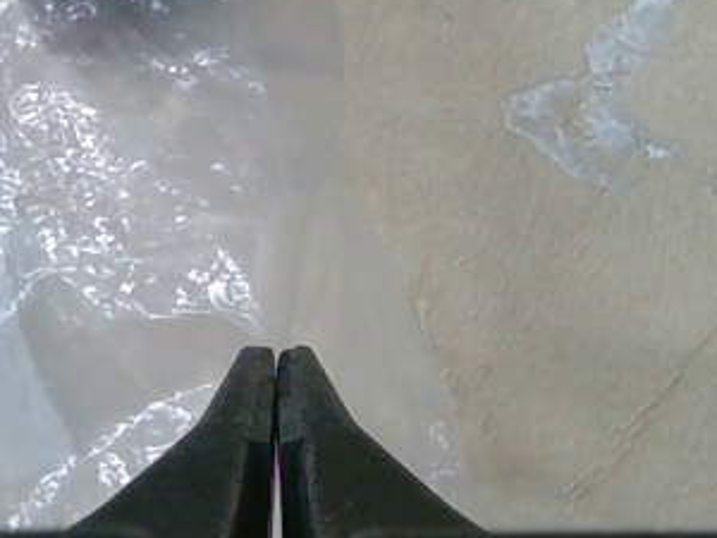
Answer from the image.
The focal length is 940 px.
For this image, determine the depth of the spot at <438, 314>.
1: 23.2cm
2: 11.4cm
1
I'm trying to tell which is farther from the camera, the spot at <371, 493> or the spot at <120, 214>.
1: the spot at <371, 493>
2: the spot at <120, 214>
2
How much more depth does the spot at <221, 283> have than the spot at <644, 175>?
1: 3.7cm
2: 7.3cm
3: 14.8cm
4: 1.8cm
1
What is the direct line distance between the spot at <503, 34> and the spot at <438, 314>?
1: 0.9cm
2: 3.5cm
3: 6.8cm
4: 1.8cm
3
What's the camera's distance to the spot at <261, 32>?
1: 24.9cm
2: 12.6cm
1
